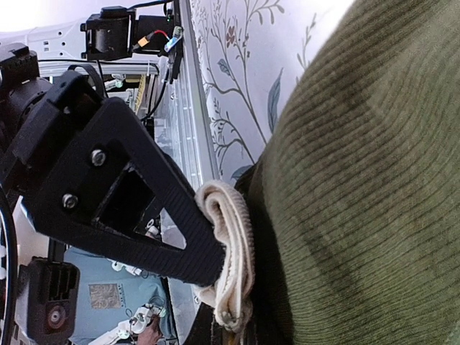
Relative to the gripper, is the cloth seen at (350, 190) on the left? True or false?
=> False
